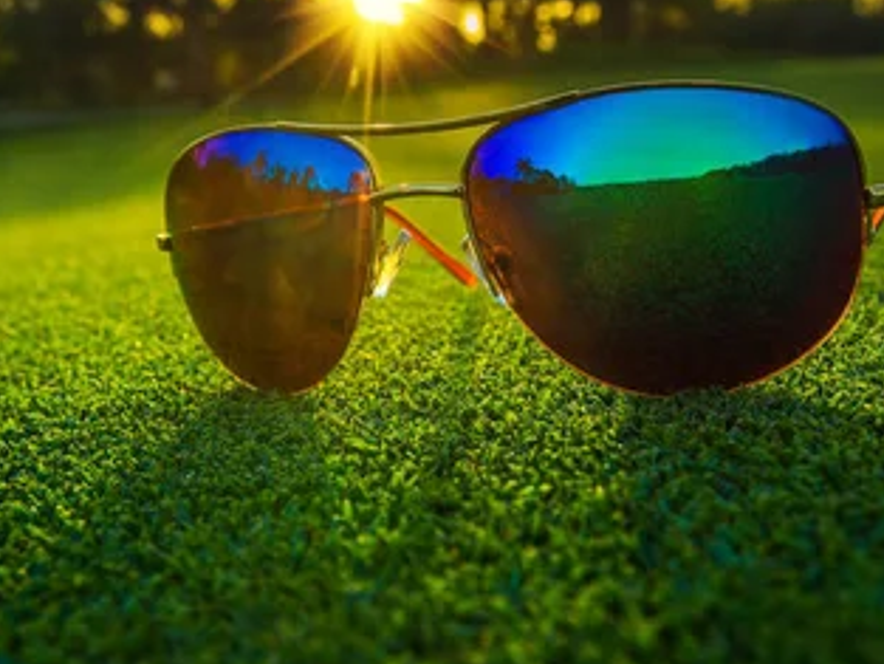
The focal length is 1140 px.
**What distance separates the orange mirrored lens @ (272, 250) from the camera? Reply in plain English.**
The orange mirrored lens @ (272, 250) has a depth from the camera of 8.3 in.

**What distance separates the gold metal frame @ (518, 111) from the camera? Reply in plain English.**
The gold metal frame @ (518, 111) has a depth from the camera of 7.6 in.

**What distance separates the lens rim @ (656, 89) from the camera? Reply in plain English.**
The lens rim @ (656, 89) has a depth from the camera of 7.4 in.

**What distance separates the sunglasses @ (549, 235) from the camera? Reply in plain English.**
The sunglasses @ (549, 235) has a depth from the camera of 7.5 in.

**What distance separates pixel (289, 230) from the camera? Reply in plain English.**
Pixel (289, 230) has a depth from the camera of 8.3 in.

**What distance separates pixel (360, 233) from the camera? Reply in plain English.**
Pixel (360, 233) has a depth from the camera of 8.4 in.

